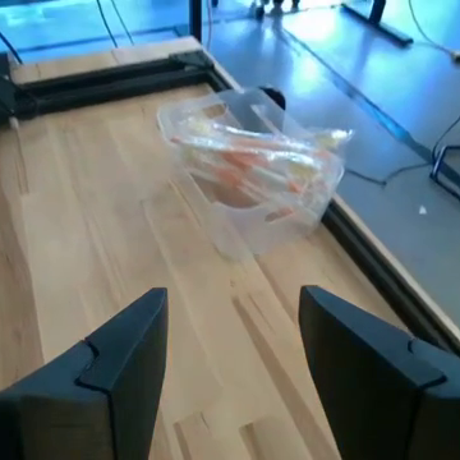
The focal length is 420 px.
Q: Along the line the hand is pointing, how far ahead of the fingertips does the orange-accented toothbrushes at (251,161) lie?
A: 32.1 centimeters
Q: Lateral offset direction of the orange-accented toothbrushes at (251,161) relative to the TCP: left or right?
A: Right
